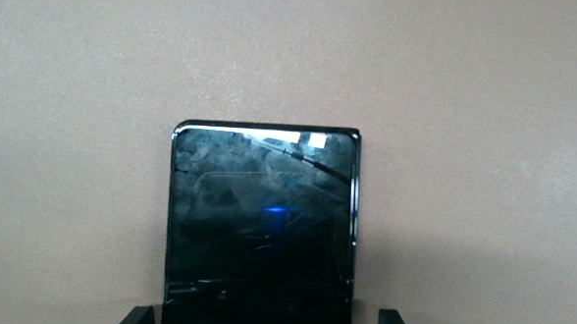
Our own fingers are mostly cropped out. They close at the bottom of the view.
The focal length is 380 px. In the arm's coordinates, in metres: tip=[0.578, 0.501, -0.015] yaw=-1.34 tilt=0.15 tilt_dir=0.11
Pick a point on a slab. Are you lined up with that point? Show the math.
Slab: pixel (261, 278)
Where the gripper would land: (269, 318)
Offset right in the image ≈ -0.002 m
Offset up in the image ≈ 0.022 m
Image right, in the arm's axes = (cos(yaw), sin(yaw)) = (cos(-1.34), sin(-1.34)) = (0.229, -0.973)
Image up, in the arm's axes = (-sin(yaw), cos(yaw)) = (0.973, 0.229)
Move = offset right × image right + offset up × image up = -0.002 × (0.229, -0.973) + 0.022 × (0.973, 0.229) = (0.021, 0.007) m
Goal = tip + move = (0.578, 0.501) + (0.021, 0.007) = (0.599, 0.508) m
Distance to move = √(0.021² + 0.007²) = 0.022 m
Lined up (within 0.02 m)? 0.022 ≥ 0.02, so no
